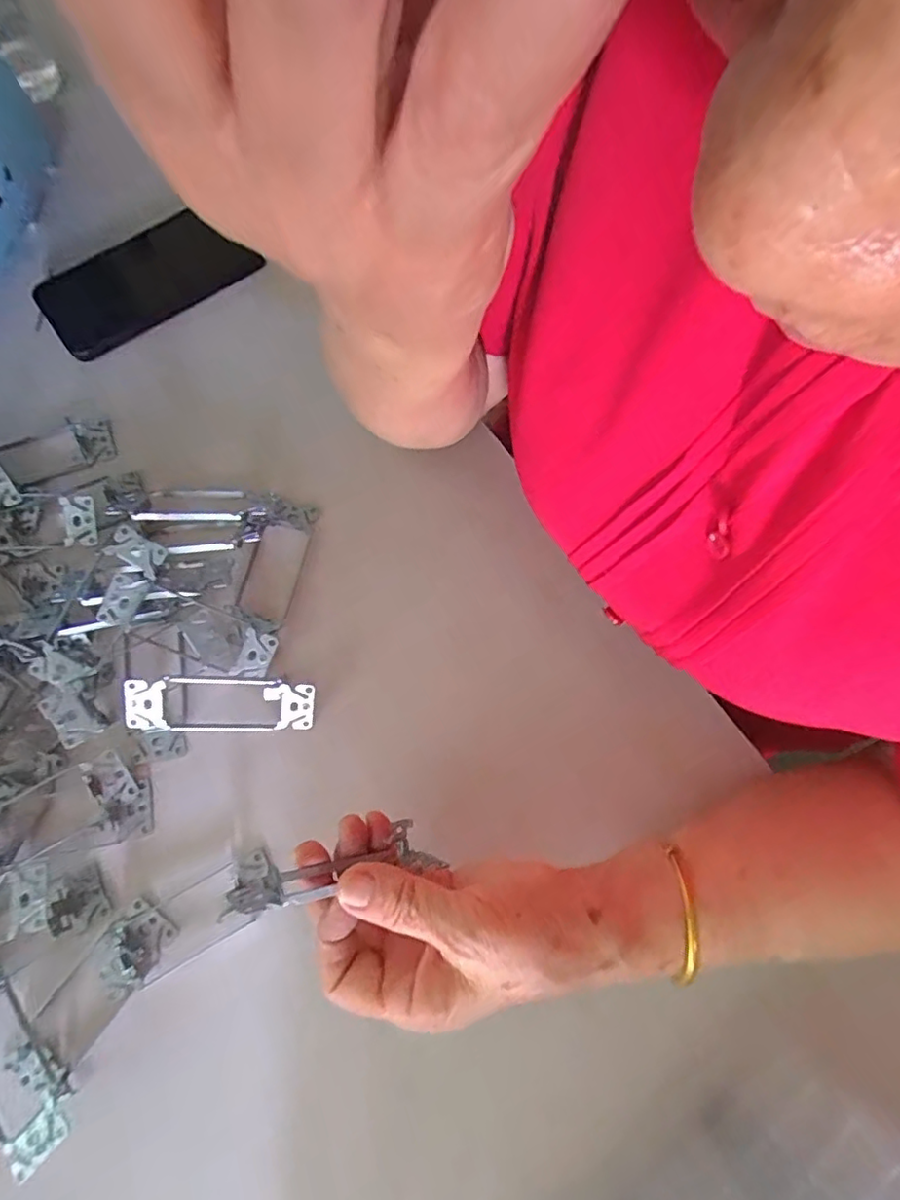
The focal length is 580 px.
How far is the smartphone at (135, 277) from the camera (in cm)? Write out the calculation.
Edge pixels: (57, 337), (235, 242)
Physical size across the line of sight ≈ 17.8 cm
Size in the image = √((235 − 57)² + (337 − 242)²) = 202 px
Distance from the camera = focal length × physical size ÷ size in the image = 580 × 17.8 ÷ 202 = 51.1 cm
